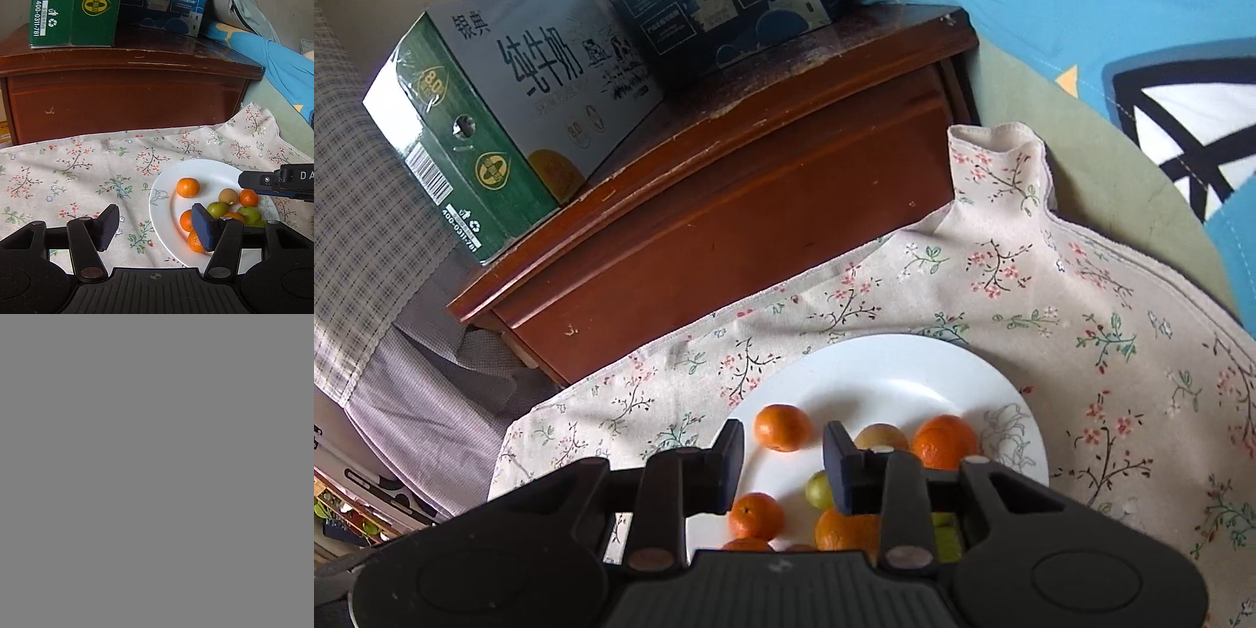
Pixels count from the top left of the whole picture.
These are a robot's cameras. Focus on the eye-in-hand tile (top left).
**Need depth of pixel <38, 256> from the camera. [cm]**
6.2 centimetres

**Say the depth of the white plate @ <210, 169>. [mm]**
354 millimetres

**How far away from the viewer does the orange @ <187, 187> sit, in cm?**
29.9 centimetres

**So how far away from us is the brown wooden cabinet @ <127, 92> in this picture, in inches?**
12.8 inches

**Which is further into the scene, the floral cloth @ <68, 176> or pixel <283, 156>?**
Pixel <283, 156>

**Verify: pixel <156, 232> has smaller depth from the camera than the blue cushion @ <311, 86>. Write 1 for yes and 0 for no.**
1

